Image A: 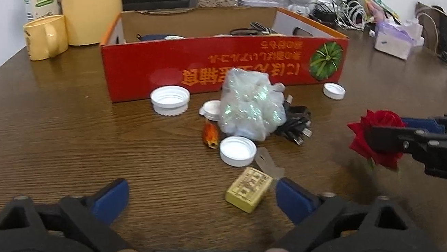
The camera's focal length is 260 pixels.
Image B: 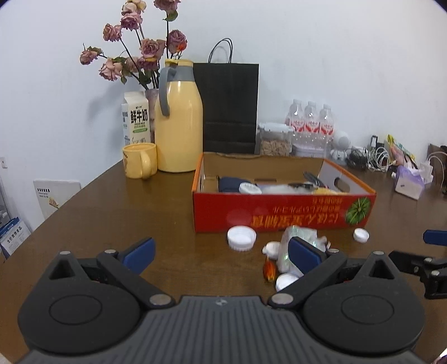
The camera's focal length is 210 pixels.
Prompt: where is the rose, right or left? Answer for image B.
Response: left

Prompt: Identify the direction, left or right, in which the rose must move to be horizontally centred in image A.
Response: left

